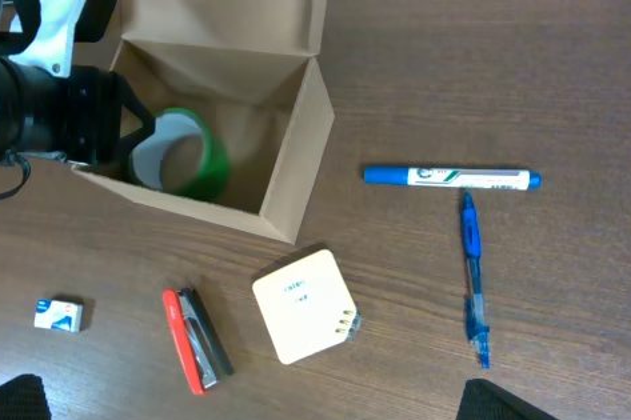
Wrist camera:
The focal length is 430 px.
Must the jaws be moved left so they line up with the blue pen near x=476, y=322?
no
Give the straight-line distance between the white-blue marker near x=387, y=175 and the tool tip.
32.6 cm
if the hand moves 8.7 cm straight ahead, does it still fall short of the blue pen near x=476, y=322
yes
